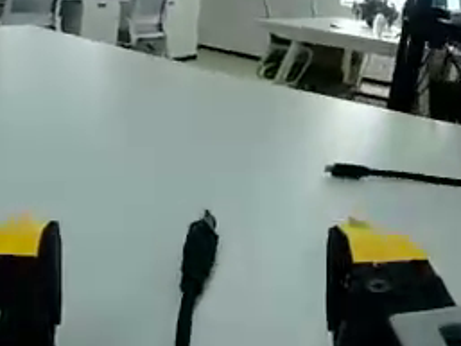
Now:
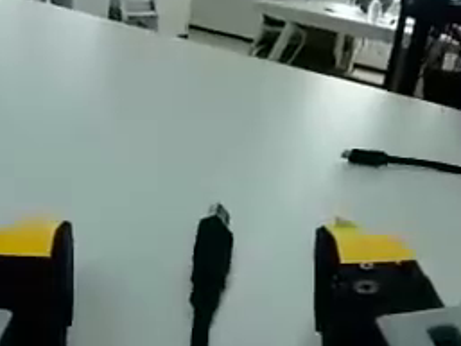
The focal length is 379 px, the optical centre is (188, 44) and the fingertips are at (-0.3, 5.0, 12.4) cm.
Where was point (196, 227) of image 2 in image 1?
[187, 232]
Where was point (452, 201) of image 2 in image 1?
[434, 207]
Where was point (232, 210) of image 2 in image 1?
[217, 216]
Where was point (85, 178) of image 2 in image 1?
[95, 191]
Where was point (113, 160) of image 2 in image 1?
[120, 177]
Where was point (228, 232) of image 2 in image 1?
[214, 234]
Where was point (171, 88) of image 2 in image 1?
[174, 111]
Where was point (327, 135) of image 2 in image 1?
[317, 151]
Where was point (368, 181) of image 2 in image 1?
[351, 192]
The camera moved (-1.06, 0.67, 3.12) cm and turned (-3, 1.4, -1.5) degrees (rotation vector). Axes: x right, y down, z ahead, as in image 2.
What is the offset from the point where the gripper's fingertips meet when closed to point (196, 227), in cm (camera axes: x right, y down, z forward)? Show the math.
In image 1: (187, 232)
Lens distortion: noticeable, but triangulation still works here
Corrected for the turn = (187, 232) rotated by (3, -1.4, 1.5) degrees = (173, 208)
Disparity in x = 173 - 196 = -23 px
Pixels from centre = 173 - 188 = -15 px
Depth = (focal length * move right - pixels from centre * move ahead) / disparity = (379 * (-1.06) - (-15) * 3.12) / (-23) = (-401.74 - (-46.8)) / (-23) = -354.94 / (-23) = 15.4 cm
Right of the camera: about 0.4 cm
Down from the camera: about 8.1 cm
Offset = (right, down, depth) - fingertips = (0.4, 8.1, 15.4) - (-0.3, 5.0, 12.4) = (0.7, 3.1, 3.0) cm
Between the fingers? no
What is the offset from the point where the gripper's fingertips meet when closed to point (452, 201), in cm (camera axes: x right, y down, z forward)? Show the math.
In image 1: (434, 207)
Lens distortion: too large to triangulate
Estimated depth: about 18.8 cm
Right of the camera: about 17.4 cm
Down from the camera: about 10.3 cm
Offset = (right, down, depth) - fingertips = (17.4, 10.3, 18.8) - (-0.3, 5.0, 12.4) = (17.7, 5.3, 6.4) cm
Between the fingers? no
